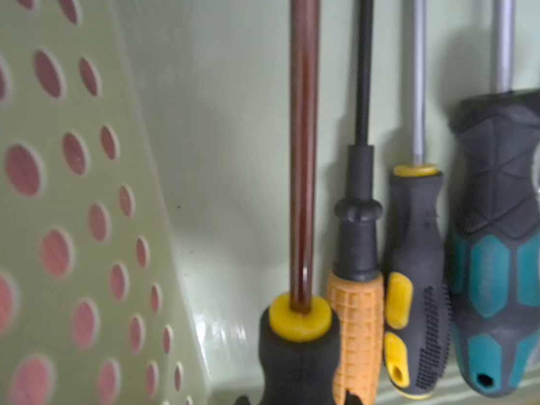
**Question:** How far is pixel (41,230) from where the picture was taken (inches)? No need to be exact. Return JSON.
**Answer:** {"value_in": 3}

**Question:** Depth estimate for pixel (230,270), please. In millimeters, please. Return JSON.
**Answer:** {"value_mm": 131}

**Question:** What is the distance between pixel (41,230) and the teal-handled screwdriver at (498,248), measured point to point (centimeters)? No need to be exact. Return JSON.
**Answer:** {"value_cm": 13}

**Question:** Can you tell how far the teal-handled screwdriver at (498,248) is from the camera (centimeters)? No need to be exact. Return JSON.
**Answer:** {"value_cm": 10}

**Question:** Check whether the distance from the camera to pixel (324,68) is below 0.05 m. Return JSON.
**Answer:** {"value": false}

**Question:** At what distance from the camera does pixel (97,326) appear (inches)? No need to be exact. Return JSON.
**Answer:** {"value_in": 3}

